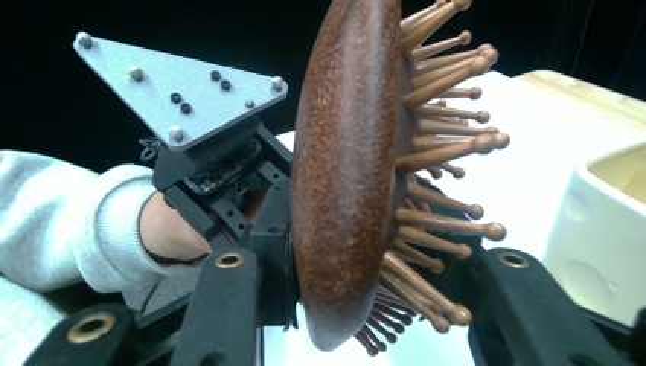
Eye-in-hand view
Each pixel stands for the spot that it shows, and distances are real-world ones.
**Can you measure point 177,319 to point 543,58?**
Approx. 61.3 inches.

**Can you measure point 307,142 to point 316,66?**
Approx. 0.6 inches.

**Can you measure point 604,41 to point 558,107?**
Approx. 44.0 inches.

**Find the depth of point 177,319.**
Approx. 2.6 inches.

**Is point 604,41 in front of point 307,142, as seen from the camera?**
No.

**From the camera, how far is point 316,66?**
Approx. 2.5 inches.

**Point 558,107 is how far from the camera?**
Approx. 16.9 inches.

